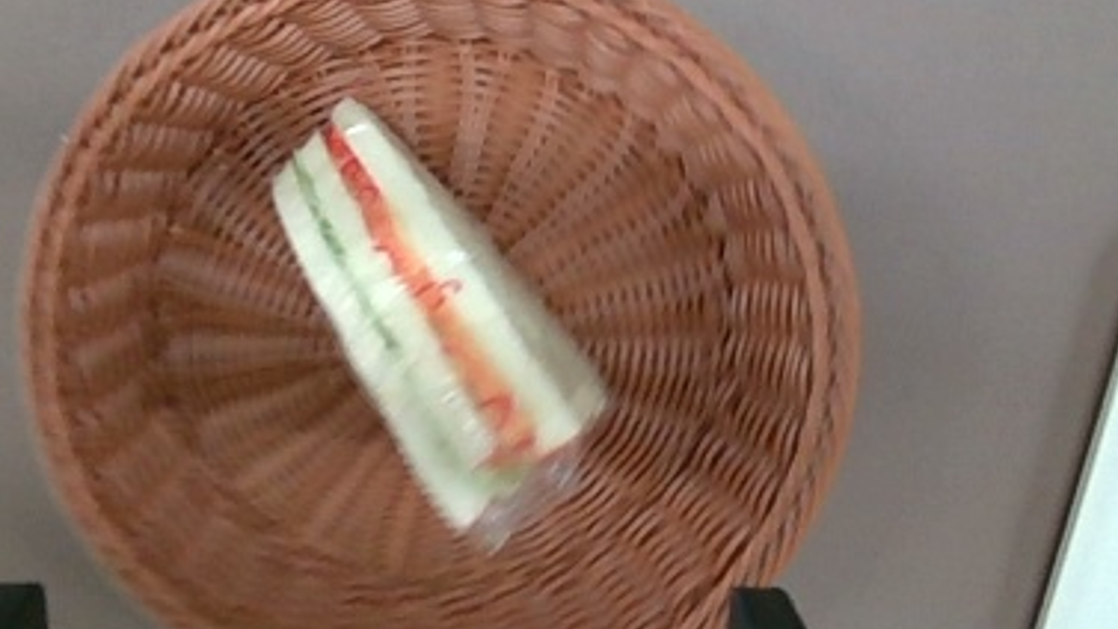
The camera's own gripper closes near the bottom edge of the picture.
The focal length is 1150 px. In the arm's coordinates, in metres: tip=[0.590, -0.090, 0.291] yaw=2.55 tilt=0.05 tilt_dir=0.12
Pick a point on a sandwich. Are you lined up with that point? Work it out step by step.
Sandwich: pixel (428, 313)
Where the gripper would land: (462, 281)
Gap right in the picture ≈ -0.010 m
Gap up in the picture ≈ -0.010 m
Picture right, in the arm's axes = (cos(yaw), sin(yaw)) = (cos(2.55), sin(2.55)) = (-0.830, 0.558)
Picture up, in the arm's axes = (-sin(yaw), cos(yaw)) = (-0.558, -0.830)
Move = gap right × picture right + gap up × picture up = -0.010 × (-0.830, 0.558) + (-0.010) × (-0.558, -0.830) = (0.014, 0.003) m
New position = tip + move = (0.590, -0.090) + (0.014, 0.003) = (0.604, -0.087) m
Distance to move = √(0.014² + 0.003²) = 0.014 m
Lined up (within 0.02 m)? 0.014 < 0.02, so yes
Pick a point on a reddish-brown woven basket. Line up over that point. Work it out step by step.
Reddish-brown woven basket: pixel (167, 491)
Where the gripper would land: (462, 281)
Gap right in the picture ≈ -0.119 m
Gap up in the picture ≈ -0.101 m
Picture right, in the arm's axes = (cos(yaw), sin(yaw)) = (cos(2.55), sin(2.55)) = (-0.830, 0.558)
Picture up, in the arm's axes = (-sin(yaw), cos(yaw)) = (-0.558, -0.830)
Move = gap right × picture right + gap up × picture up = -0.119 × (-0.830, 0.558) + (-0.101) × (-0.558, -0.830) = (0.155, 0.017) m
New position = tip + move = (0.590, -0.090) + (0.155, 0.017) = (0.745, -0.073) m
Distance to move = √(0.155² + 0.017²) = 0.156 m
Lined up to begin with (within 0.02 m)? 0.156 ≥ 0.02, so no
